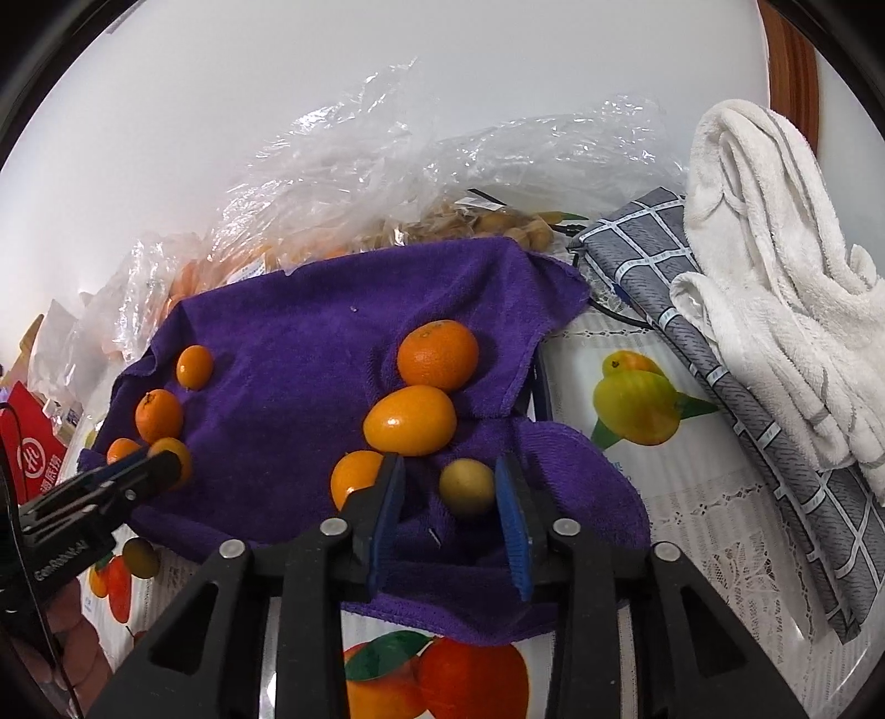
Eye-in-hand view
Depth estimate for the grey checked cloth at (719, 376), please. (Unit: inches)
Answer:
~5.2 in.
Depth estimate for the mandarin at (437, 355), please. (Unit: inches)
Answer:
~6.3 in.
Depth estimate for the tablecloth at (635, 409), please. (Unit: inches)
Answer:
~6.3 in.
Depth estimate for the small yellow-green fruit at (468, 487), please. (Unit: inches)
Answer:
~4.9 in.
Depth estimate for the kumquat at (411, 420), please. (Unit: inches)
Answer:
~5.6 in.
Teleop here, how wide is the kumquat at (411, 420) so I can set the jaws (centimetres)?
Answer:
~4.1 cm.
